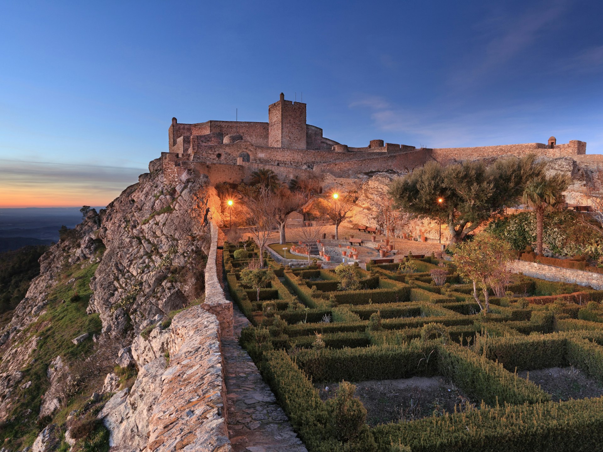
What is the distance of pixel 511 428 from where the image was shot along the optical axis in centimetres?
421

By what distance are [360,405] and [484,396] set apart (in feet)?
10.4

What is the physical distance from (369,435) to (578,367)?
604 centimetres

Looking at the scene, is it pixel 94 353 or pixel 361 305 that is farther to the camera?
pixel 94 353

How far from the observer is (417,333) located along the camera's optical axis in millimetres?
8195

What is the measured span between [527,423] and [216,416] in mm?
3763

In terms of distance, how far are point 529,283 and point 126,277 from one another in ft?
95.3

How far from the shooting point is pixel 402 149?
48.6m

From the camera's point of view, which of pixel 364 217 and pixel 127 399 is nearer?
pixel 127 399

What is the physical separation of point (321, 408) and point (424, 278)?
12250 mm

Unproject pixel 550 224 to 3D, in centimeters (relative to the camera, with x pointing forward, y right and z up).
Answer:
(1920, 1370, 6)

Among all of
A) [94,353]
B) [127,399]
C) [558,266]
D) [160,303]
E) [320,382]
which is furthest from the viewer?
[160,303]

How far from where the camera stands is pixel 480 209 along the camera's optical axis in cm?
2244

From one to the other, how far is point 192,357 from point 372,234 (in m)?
28.5

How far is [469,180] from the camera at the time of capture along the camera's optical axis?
22766 millimetres

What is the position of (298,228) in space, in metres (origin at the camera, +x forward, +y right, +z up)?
(32.12, -0.25, -0.22)

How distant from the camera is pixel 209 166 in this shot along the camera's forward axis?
36219mm

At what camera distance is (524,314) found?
1025cm

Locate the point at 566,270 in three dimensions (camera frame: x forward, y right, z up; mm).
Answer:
(16172, 12268, -2073)

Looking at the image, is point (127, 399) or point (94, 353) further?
point (94, 353)

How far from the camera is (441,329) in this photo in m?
7.83

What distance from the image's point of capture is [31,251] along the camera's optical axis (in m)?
45.5

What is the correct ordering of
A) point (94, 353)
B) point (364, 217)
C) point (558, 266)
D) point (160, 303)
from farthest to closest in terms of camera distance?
1. point (364, 217)
2. point (160, 303)
3. point (94, 353)
4. point (558, 266)
